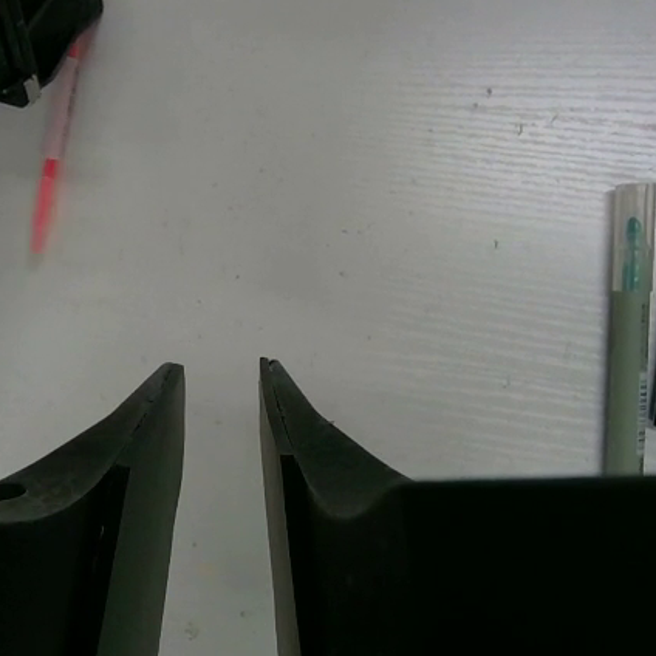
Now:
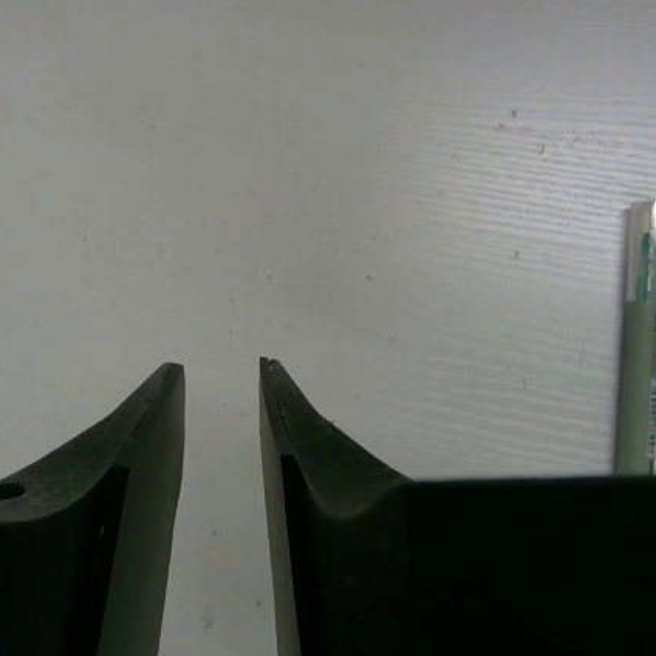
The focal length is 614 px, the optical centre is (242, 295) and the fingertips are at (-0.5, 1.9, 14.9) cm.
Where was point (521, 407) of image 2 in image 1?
[505, 405]
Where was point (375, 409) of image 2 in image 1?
[354, 409]
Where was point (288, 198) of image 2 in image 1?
[253, 192]
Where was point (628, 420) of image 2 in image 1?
[617, 417]
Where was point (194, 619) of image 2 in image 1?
[179, 631]
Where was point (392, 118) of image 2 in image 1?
[360, 101]
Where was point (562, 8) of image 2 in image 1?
out of view
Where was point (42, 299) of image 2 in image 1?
[1, 308]
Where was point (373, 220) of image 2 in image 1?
[344, 212]
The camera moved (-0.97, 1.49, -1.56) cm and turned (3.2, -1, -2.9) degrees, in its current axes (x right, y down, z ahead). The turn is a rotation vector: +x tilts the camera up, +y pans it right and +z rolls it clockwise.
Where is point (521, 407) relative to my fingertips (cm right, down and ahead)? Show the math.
In image 1: (505, 405)
Lens distortion: small
Corrected for the turn = (505, 405) rotated by (-3.2, 1, 2.9) degrees = (514, 456)
Disparity in y = 456 - 407 = 49 px
Pixels from centre = 456 - 295 = 161 px
Depth = (focal length · move down - pixels from centre · move ahead) / disparity = (614 · 1.49 - 161 · (-1.56)) / 49 = (914.86 - (-251.16)) / 49 = 1166.02 / 49 = 23.8 cm
Right of the camera = (x - centre x) · depth / focal length = (521 - 242) · 23.8 / 614 = 10.8 cm
Down from the camera = (y - centre y) · depth / focal length = (407 - 295) · 23.8 / 614 = 4.3 cm
Offset = (right, down, depth) - fingertips = (10.8, 4.3, 23.8) - (-0.5, 1.9, 14.9) = (11.3, 2.4, 8.9) cm
Would the fingertips close on that exact spot? no
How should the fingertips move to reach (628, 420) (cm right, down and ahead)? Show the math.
In image 1: (617, 417)
Lens distortion: small
Corrected for the turn = (617, 417) rotated by (-3.2, 1, 2.9) degrees = (629, 474)
Disparity in y = 474 - 420 = 54 px
Pixels from centre = 474 - 295 = 179 px
Depth = (focal length · move down - pixels from centre · move ahead) / disparity = (614 · 1.49 - 179 · (-1.56)) / 54 = (914.86 - (-279.24)) / 54 = 1194.1 / 54 = 22.1 cm
Right of the camera ≈ 14.1 cm
Down from the camera ≈ 4.5 cm
Offset = (right, down, depth) - fingertips = (14.1, 4.5, 22.1) - (-0.5, 1.9, 14.9) = (14.6, 2.6, 7.2) cm
Would the fingertips close on that exact spot? no
